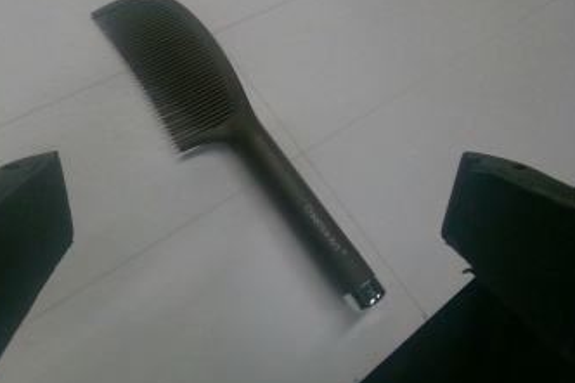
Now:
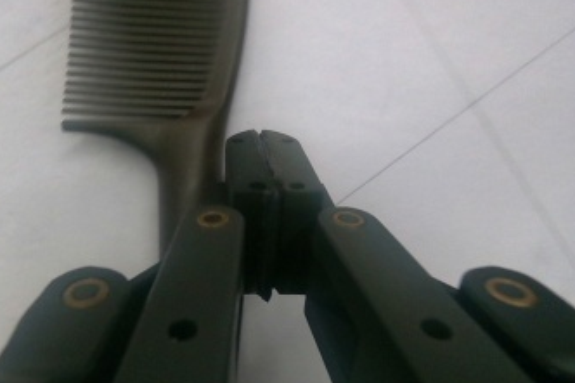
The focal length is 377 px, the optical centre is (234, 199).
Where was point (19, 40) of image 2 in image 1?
[33, 104]
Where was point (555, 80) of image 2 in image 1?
[354, 144]
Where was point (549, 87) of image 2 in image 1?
[352, 147]
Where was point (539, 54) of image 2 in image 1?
[343, 129]
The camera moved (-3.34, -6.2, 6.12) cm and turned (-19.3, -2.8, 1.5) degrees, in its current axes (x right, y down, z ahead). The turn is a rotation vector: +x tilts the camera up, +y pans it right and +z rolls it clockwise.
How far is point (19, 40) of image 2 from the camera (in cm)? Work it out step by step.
Same point in image 1: (33, 104)
Lens distortion: small
Corrected for the turn = (33, 104) rotated by (19.3, 2.8, -1.5) degrees = (23, -39)
Disparity in y = -39 − 40 = -79 px
Pixels from centre = -39 − 199 = -238 px
Depth = (focal length × move down − pixels from centre × move ahead) / disparity = (377 × (-6.2) − (-238) × 6.12) / (-79) = (-2337.4 − (-1456.56)) / (-79) = -880.84 / (-79) = 11.1 cm
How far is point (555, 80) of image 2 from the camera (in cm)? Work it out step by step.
Same point in image 1: (354, 144)
Lens distortion: small
Corrected for the turn = (354, 144) rotated by (19.3, 2.8, -1.5) degrees = (387, -5)
Disparity in x = 387 − 555 = -168 px
Pixels from centre = 387 − 234 = 153 px
Depth = (focal length × move right − pixels from centre × move ahead) / disparity = (377 × (-3.34) − 153 × 6.12) / (-168) = (-1259.18 − 936.36) / (-168) = -2195.54 / (-168) = 13.1 cm
